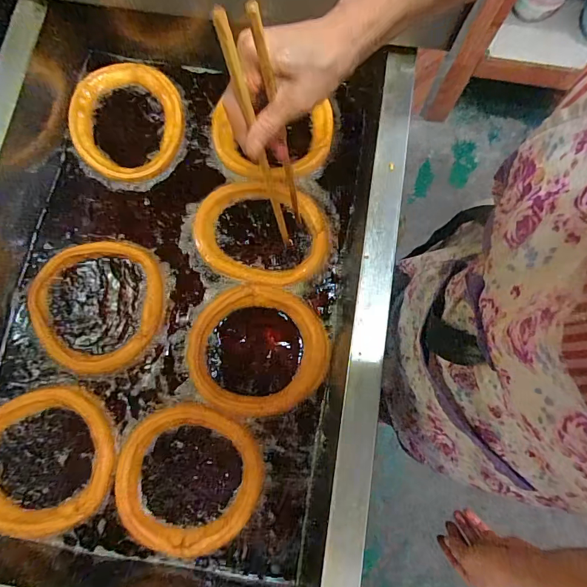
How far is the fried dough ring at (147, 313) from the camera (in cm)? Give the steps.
Edges: (27, 306), (165, 306)
Physical size ≈ 20.1 cm
Size in the image = 165 - 27 = 138 px
Focal length ≈ 390 px
Depth = focal length × physical size / size in the image = 390 × 20.1 / 138 = 56.8 cm
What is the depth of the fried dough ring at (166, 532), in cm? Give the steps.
Edges: (189, 403), (189, 558)
Physical size ≈ 20.7 cm
Size in the image = 558 - 403 = 155 px
Depth = focal length × physical size / size in the image = 390 × 20.7 / 155 = 52.1 cm
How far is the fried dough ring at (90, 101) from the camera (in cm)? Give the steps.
Edges: (126, 62), (126, 183)
Physical size ≈ 19.2 cm
Size in the image = 183 - 62 = 121 px
Depth = focal length × physical size / size in the image = 390 × 19.2 / 121 = 61.9 cm
